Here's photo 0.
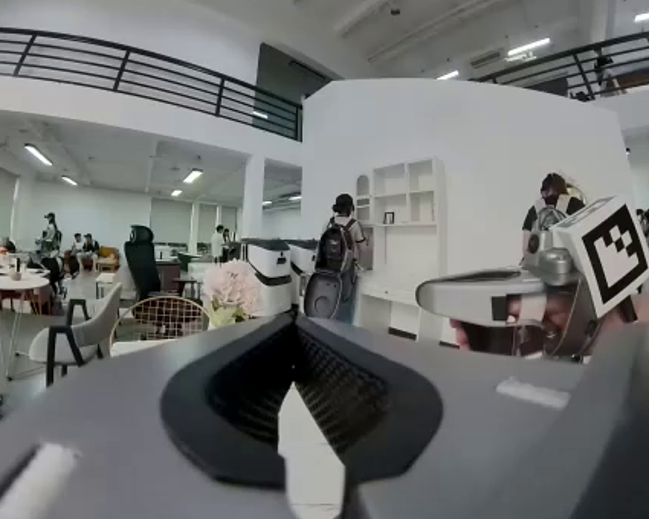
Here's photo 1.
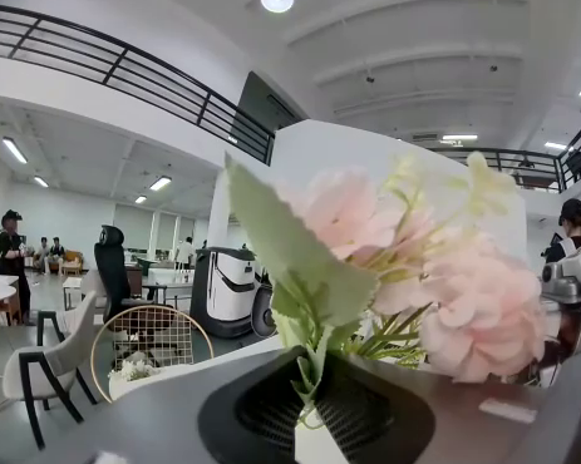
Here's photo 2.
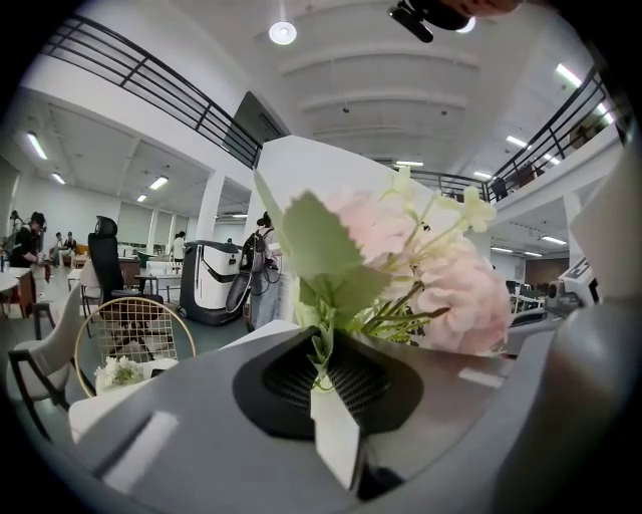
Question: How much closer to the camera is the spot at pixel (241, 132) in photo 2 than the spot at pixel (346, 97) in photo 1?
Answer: 9.5 ft

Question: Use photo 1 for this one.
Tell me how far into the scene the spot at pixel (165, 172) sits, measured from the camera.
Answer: 12.4 ft

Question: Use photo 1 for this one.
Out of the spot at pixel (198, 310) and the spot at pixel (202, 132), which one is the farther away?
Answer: The spot at pixel (202, 132)

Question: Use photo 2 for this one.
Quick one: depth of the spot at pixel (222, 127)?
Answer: 7.5 ft

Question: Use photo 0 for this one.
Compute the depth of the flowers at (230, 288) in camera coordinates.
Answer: 1.4 ft

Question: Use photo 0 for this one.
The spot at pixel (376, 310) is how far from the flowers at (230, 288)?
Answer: 7.7 ft

